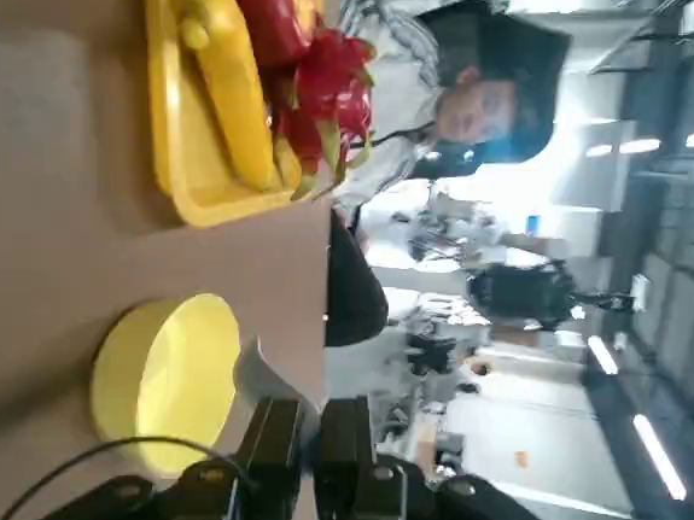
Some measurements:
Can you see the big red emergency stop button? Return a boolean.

False

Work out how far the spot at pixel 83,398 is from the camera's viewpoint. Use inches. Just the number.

11.0

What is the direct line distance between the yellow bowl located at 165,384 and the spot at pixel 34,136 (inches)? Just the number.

7.4

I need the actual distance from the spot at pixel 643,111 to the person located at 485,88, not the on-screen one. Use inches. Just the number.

222.4

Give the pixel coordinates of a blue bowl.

Blue bowl not found.

